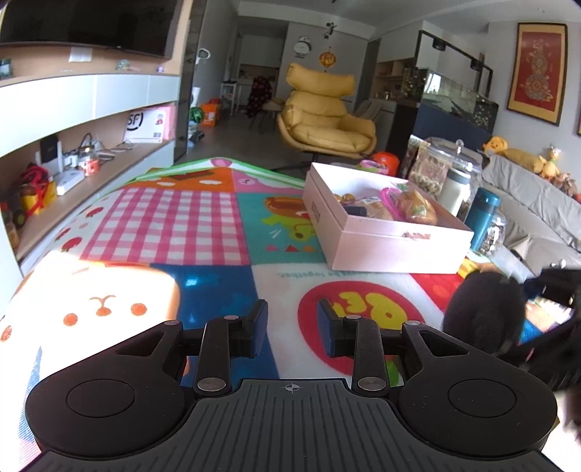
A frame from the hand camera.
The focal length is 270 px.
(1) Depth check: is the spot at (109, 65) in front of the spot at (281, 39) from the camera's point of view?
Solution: Yes
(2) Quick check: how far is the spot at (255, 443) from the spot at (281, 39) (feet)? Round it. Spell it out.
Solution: Twenty-one feet
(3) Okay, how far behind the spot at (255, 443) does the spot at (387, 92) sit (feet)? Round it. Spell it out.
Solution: Thirteen feet
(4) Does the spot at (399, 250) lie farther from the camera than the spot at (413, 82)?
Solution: No
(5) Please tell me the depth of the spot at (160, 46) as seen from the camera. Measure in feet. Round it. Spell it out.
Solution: Four feet
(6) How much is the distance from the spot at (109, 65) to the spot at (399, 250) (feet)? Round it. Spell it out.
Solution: Five feet
